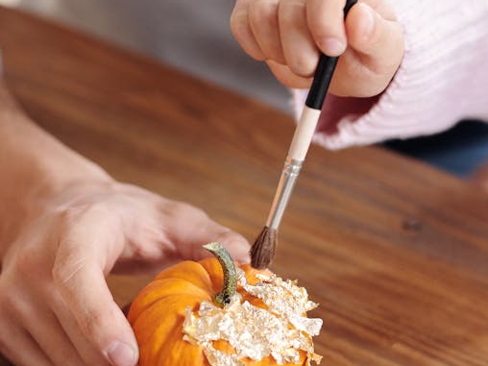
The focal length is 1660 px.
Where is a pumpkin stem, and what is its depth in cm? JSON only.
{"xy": [226, 273], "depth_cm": 66.5}
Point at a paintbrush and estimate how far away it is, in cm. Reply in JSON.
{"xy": [325, 69], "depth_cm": 68.8}
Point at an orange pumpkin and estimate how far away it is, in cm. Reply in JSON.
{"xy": [190, 357], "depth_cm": 64.8}
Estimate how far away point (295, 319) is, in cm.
66.8
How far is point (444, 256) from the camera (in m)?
0.844
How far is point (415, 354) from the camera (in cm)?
77.2
